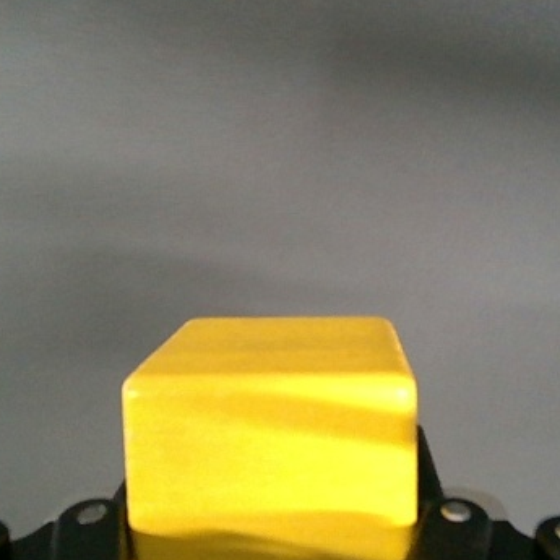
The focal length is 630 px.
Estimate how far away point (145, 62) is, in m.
0.314
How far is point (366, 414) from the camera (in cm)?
10.2
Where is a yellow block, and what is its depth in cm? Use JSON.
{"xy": [271, 427], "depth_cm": 10.2}
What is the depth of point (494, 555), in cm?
10.5
